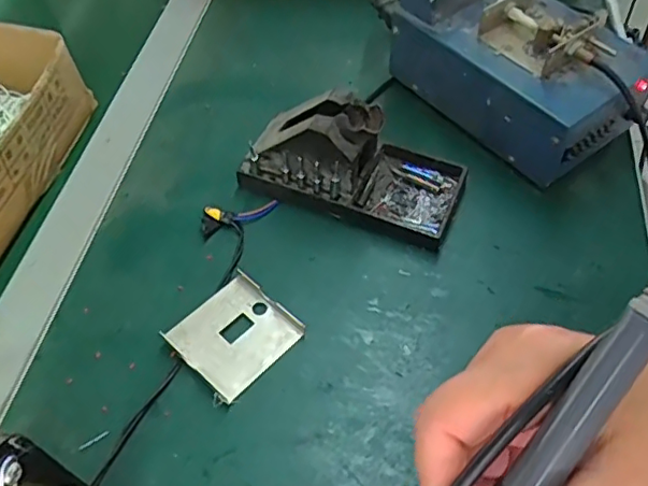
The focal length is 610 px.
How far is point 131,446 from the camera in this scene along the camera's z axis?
1.176ft

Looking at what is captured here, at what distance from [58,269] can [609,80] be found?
41.8cm

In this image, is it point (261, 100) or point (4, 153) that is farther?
point (261, 100)

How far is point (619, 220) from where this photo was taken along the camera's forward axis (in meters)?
0.46

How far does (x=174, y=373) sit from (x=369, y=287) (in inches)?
5.50

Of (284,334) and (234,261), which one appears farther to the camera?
(234,261)

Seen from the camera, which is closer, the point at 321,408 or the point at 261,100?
the point at 321,408

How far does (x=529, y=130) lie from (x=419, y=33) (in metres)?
0.13

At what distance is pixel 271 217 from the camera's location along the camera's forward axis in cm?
46.1

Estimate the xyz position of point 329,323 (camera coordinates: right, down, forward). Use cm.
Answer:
(0.4, 5.4, 40.7)

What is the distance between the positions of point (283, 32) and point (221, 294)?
1.024 ft

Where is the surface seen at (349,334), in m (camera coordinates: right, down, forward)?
(0.017, 0.061, 0.400)

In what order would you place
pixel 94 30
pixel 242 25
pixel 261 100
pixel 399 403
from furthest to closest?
pixel 94 30
pixel 242 25
pixel 261 100
pixel 399 403

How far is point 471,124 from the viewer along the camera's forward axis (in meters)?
0.50

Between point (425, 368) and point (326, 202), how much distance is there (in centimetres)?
14.3

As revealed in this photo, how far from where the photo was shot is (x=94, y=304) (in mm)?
418

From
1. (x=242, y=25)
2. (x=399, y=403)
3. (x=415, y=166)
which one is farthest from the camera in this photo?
(x=242, y=25)

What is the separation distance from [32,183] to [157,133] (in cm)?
10.9

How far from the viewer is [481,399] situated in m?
0.19

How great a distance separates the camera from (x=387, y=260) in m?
0.43

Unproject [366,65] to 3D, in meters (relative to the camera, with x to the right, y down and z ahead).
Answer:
(0.040, -0.165, 0.564)

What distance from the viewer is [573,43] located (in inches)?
17.73

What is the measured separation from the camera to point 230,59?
1.930 ft
